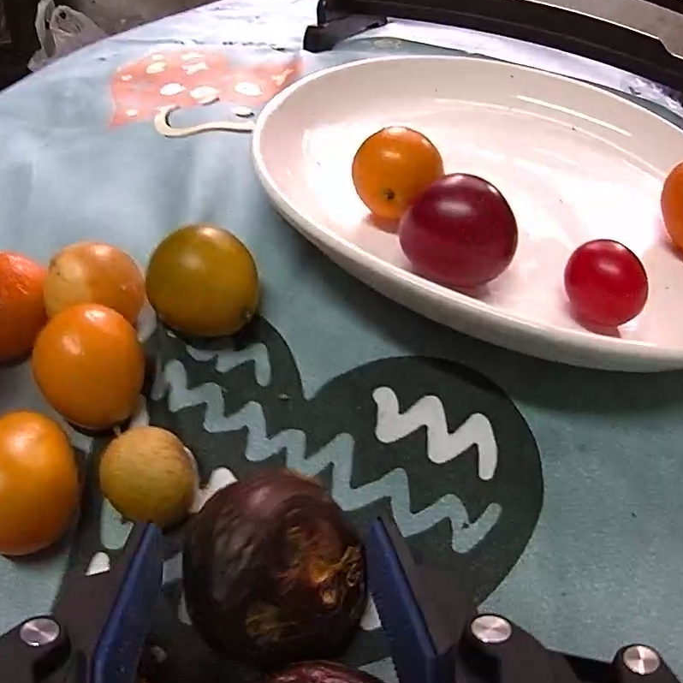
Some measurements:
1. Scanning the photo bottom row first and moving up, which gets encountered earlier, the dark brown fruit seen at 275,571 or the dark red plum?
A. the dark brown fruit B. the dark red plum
A
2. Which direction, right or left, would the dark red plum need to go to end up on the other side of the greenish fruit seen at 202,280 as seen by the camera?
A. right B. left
B
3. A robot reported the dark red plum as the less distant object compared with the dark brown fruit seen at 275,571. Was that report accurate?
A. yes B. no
B
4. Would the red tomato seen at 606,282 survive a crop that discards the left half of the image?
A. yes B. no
A
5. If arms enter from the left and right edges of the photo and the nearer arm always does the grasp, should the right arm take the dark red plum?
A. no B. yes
B
